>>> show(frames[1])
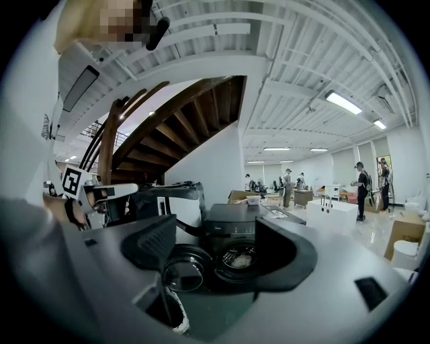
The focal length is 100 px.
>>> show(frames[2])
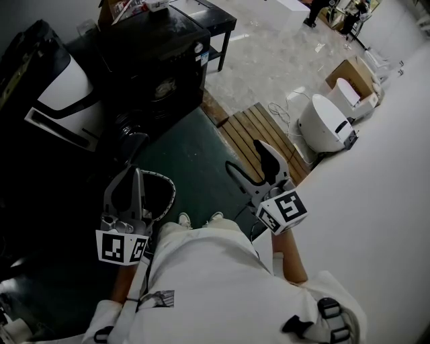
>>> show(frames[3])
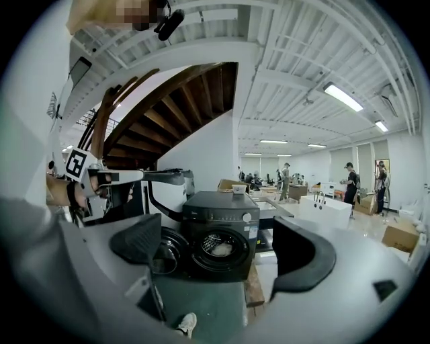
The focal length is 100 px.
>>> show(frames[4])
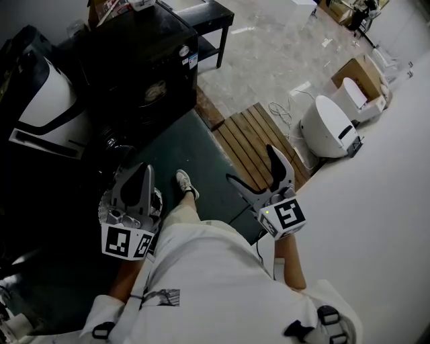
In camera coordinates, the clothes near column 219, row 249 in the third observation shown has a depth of 0.85 meters.
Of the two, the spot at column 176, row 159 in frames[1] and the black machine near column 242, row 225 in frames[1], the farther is the spot at column 176, row 159 in frames[1].
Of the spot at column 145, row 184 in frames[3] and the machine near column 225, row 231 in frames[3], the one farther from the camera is the spot at column 145, row 184 in frames[3].
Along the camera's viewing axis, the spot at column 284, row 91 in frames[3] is 1.42 meters out.
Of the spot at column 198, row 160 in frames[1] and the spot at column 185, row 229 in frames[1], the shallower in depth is the spot at column 185, row 229 in frames[1].
